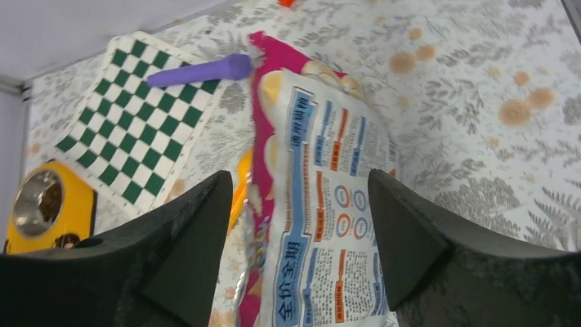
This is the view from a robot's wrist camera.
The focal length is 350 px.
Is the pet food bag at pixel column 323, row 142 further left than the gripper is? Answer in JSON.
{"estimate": false}

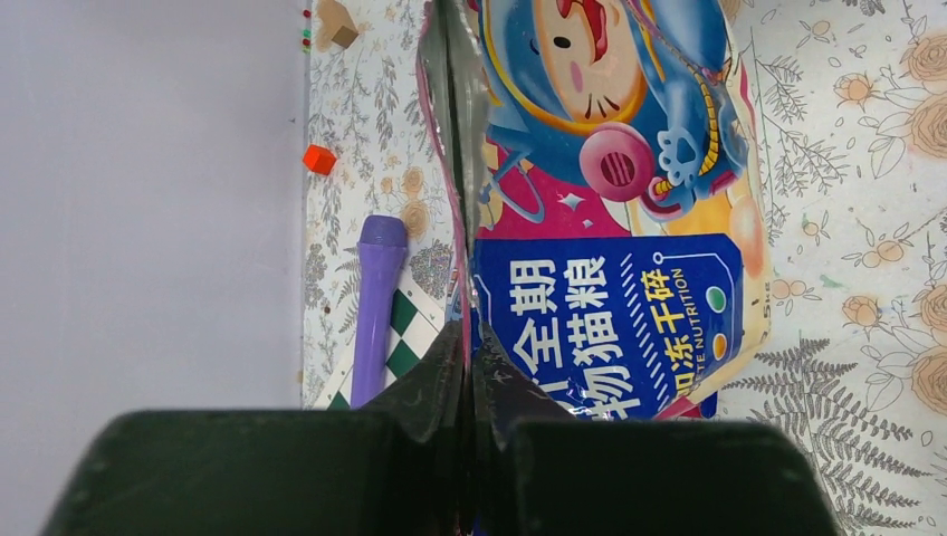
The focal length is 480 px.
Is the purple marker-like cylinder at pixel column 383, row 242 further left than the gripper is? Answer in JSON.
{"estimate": true}

